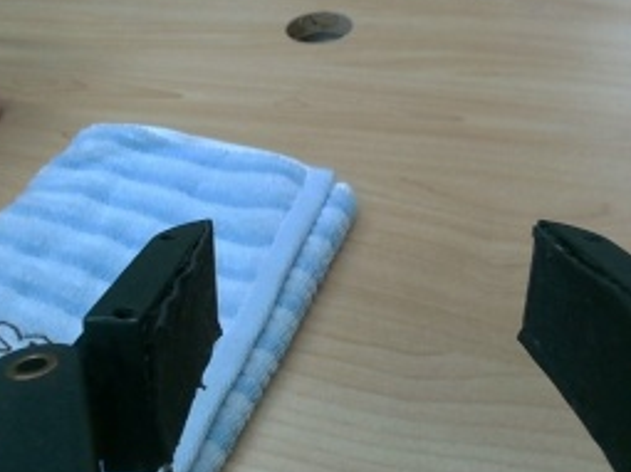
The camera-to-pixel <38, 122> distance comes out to 33.3 cm.
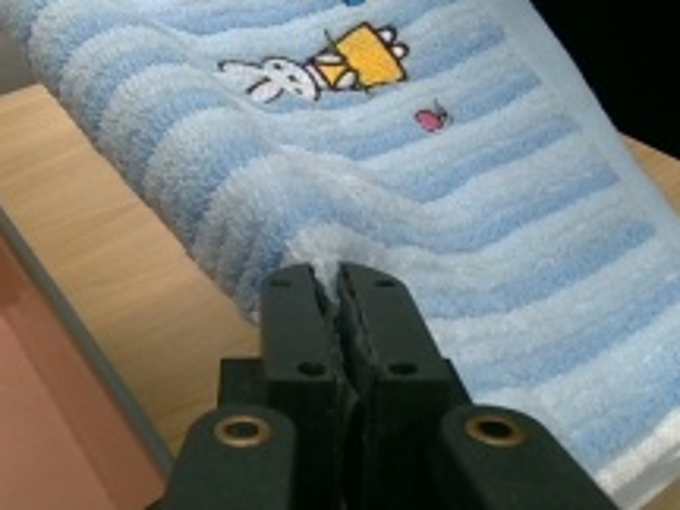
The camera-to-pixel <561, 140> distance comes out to 19.1 cm.
